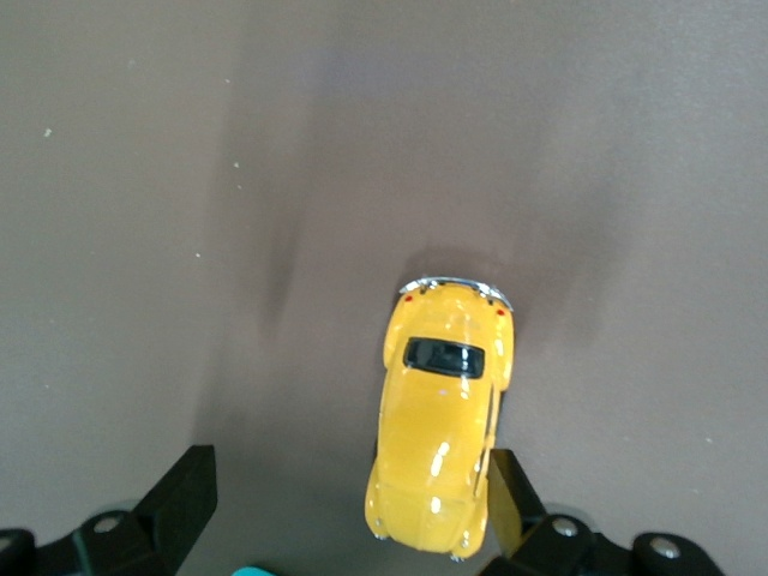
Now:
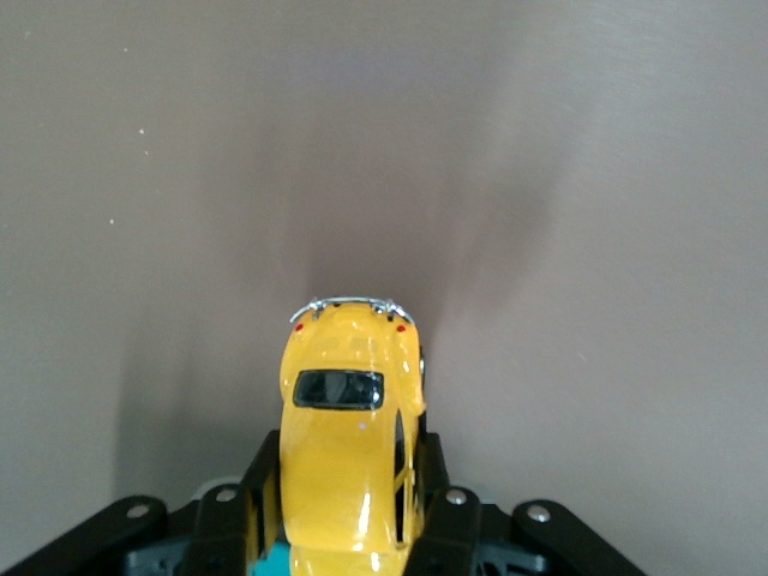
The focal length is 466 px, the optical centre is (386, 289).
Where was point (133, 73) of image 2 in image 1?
[233, 105]
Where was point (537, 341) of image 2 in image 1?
[659, 420]
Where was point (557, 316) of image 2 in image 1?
[686, 395]
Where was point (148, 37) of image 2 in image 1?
[251, 68]
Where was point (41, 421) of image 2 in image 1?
[111, 452]
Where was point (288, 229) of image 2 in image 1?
[386, 278]
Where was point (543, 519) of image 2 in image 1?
on the gripper
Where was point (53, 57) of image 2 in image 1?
[154, 86]
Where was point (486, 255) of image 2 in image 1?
[608, 321]
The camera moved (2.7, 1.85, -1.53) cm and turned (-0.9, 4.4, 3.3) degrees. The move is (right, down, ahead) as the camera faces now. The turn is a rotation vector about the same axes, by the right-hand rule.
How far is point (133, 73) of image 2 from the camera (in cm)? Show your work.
Same point in image 1: (233, 105)
Lens distortion: small
Without the rotation = (233, 105) rotated by (0.9, -4.4, -3.3) degrees = (180, 101)
Parallax in x = 180 - 133 = 47 px
Pixels from centre = 180 - 386 = -206 px
Depth = (focal length * move right - pixels from centre * move ahead) / parallax = (466 * 2.7 - (-206) * (-1.53)) / 47 = (1258.2 - 315.18) / 47 = 943.02 / 47 = 20.1 cm
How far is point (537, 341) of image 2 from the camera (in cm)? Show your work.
Same point in image 1: (659, 420)
Lens distortion: small
Without the rotation = (659, 420) rotated by (0.9, -4.4, -3.3) degrees = (618, 393)
Parallax in x = 618 - 537 = 81 px
Pixels from centre = 618 - 386 = 232 px
Depth = (focal length * move right - pixels from centre * move ahead) / parallax = (466 * 2.7 - 232 * (-1.53)) / 81 = (1258.2 - (-354.96)) / 81 = 1613.16 / 81 = 19.9 cm
